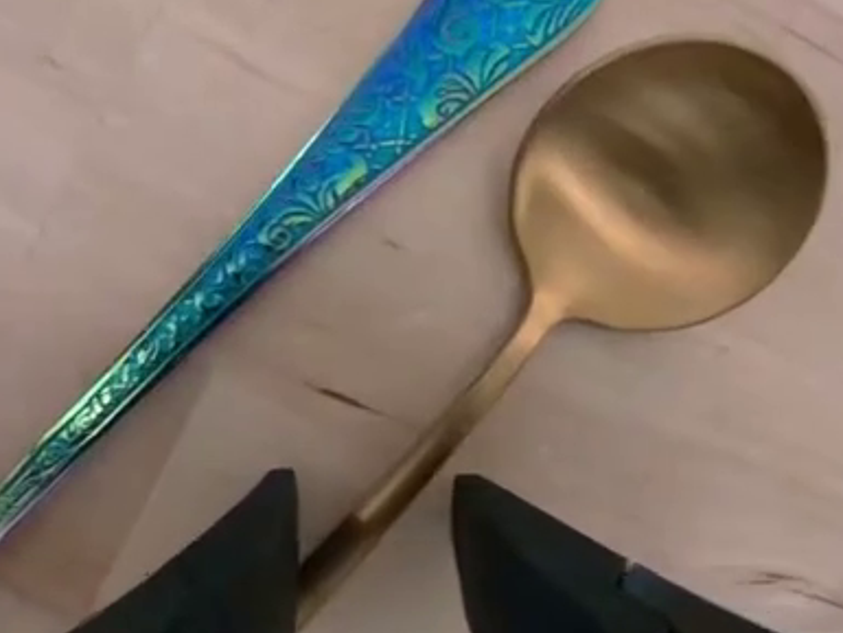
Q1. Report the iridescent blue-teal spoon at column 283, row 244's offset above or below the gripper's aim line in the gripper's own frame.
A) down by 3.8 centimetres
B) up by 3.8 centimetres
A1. B

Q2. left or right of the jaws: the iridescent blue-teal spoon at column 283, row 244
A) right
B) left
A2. B

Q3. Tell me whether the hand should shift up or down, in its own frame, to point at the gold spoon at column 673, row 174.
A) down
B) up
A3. B

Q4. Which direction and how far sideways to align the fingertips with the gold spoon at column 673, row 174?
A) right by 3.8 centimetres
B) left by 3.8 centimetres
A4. A

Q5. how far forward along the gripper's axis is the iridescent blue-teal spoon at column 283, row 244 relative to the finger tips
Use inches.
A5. 0.2 inches.

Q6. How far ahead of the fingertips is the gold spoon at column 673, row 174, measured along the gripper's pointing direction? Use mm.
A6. 5 millimetres.

